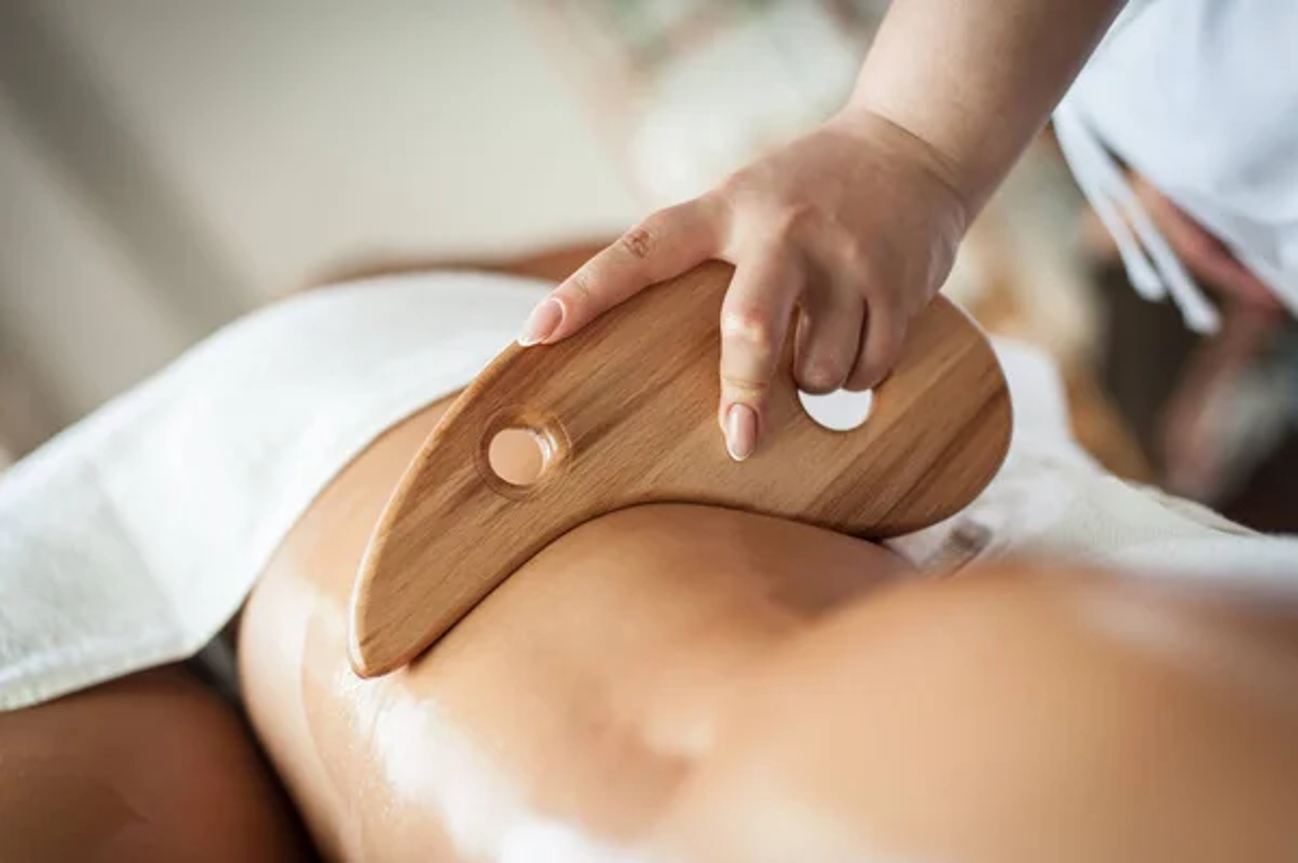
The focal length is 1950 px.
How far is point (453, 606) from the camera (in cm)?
63.9
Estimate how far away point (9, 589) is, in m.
0.796
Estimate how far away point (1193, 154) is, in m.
0.878
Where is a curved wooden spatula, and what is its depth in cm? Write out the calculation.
Position in the image: (663, 453)
Endpoints: (383, 518), (1000, 375)
Size in pixels = sqrt((1000 - 383)^2 + (518 - 375)^2) = 633 px
Actual size: about 21.5 cm
Depth = focal length * actual size / size in pixels = 1950 * 21.5 / 633 = 66.2 cm
